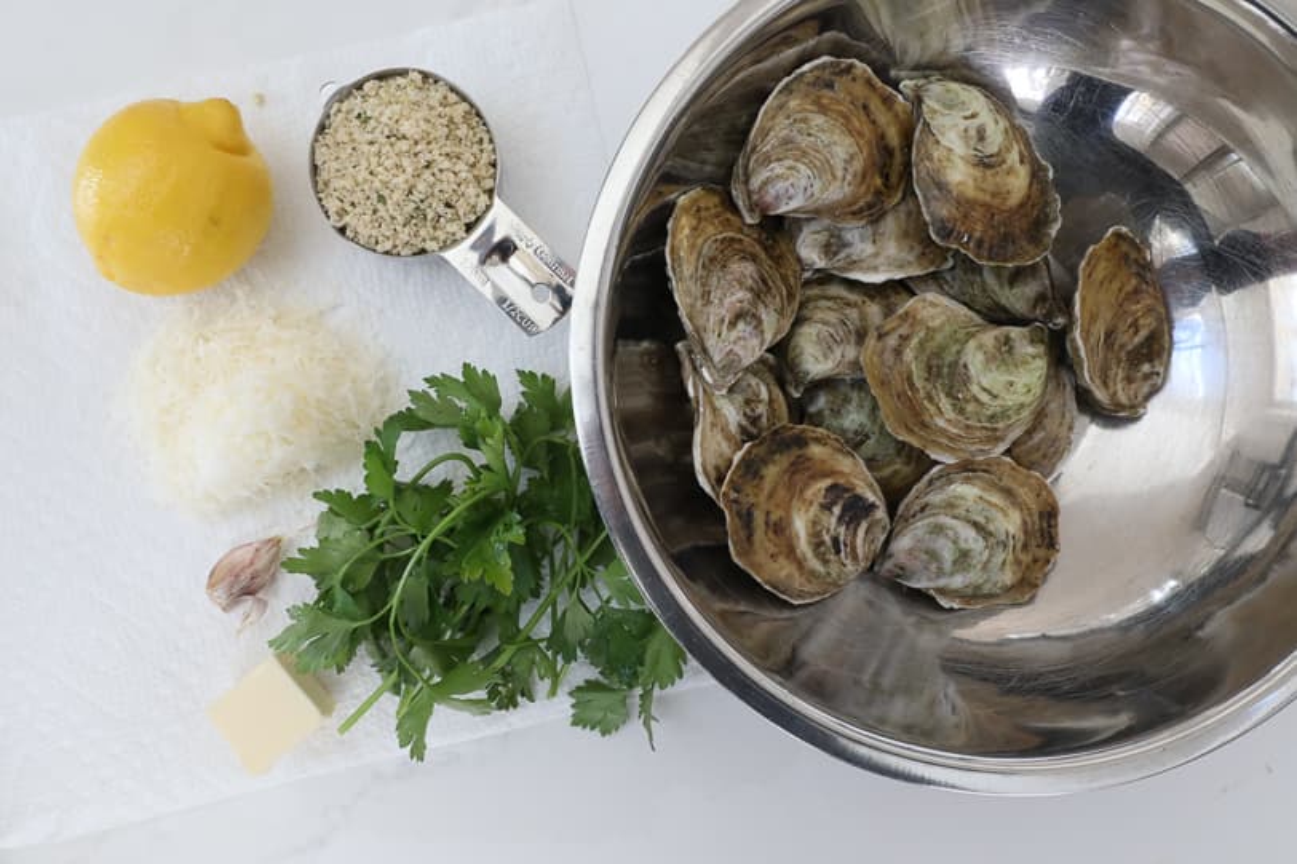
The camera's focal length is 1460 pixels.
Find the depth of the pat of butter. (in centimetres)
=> Depth: 52.1 centimetres.
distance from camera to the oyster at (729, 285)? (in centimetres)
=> Depth: 45.9 centimetres.
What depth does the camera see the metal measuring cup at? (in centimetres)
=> That's 50.7 centimetres.
